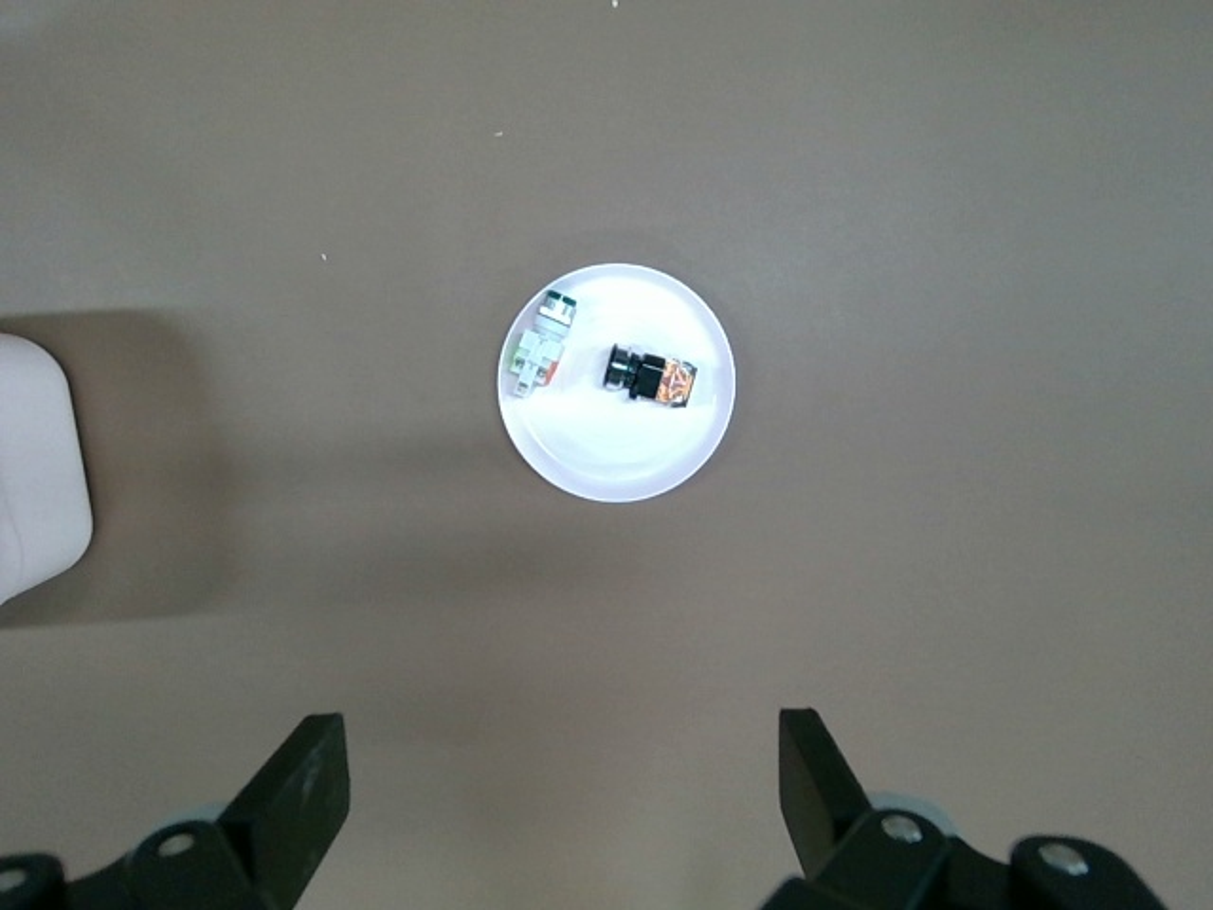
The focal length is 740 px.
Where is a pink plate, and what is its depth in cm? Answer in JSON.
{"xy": [615, 474], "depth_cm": 59.6}
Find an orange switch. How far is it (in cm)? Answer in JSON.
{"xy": [647, 376], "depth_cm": 56.0}
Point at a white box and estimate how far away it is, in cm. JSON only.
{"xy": [35, 455], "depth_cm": 53.5}
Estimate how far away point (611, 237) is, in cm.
57.3
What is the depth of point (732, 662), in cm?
62.2
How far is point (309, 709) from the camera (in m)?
0.635
